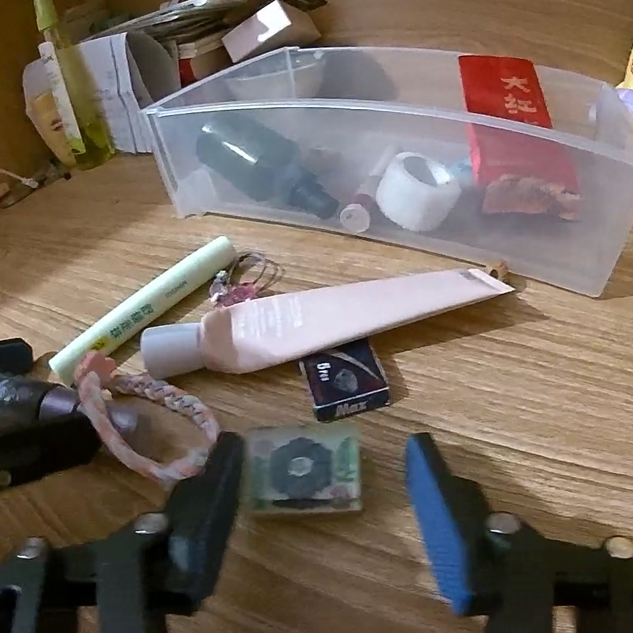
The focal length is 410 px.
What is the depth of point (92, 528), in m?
0.119
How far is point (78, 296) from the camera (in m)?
0.212
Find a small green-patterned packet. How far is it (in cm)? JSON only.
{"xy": [304, 477], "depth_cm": 11.4}
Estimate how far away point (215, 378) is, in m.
0.159
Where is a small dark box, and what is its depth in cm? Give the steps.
Pixel: (346, 387)
Endpoints: (310, 391), (383, 370)
Size in pixels = sqrt((383 - 310)^2 + (391 - 370)^2) = 76 px
Physical size ≈ 2.7 cm
Depth = focal length * physical size / size in pixels = 410 * 2.7 / 76 = 14.6 cm
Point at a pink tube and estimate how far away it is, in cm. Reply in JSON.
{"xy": [330, 320], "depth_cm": 15.3}
